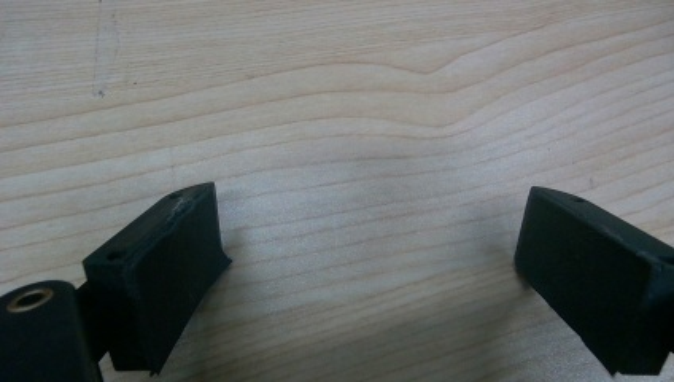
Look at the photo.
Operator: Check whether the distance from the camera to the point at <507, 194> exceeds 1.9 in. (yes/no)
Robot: Yes
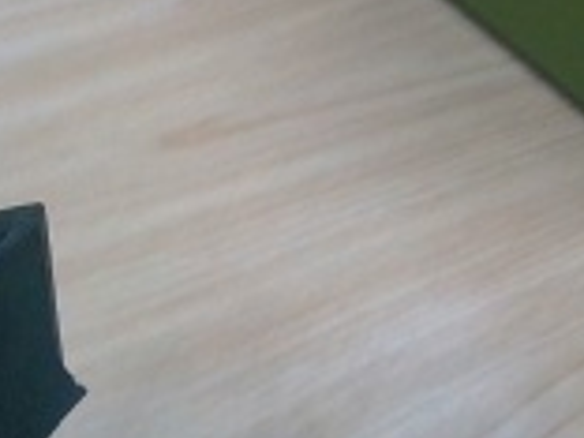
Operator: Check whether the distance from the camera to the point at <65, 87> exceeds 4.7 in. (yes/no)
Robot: Yes
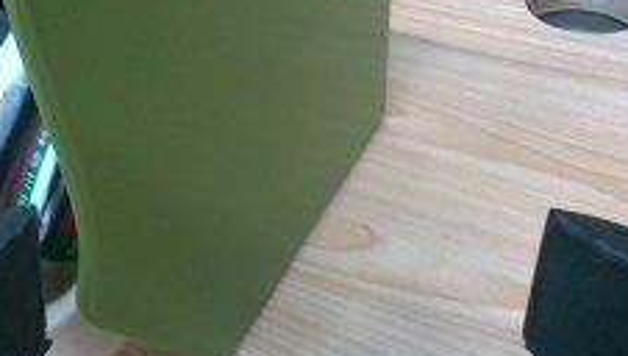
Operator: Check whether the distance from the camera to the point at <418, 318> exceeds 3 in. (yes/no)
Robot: Yes
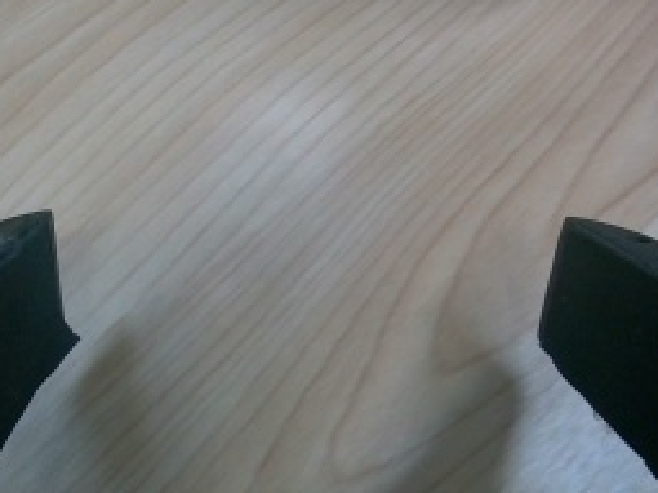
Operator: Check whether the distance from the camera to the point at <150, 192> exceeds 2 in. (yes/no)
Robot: Yes
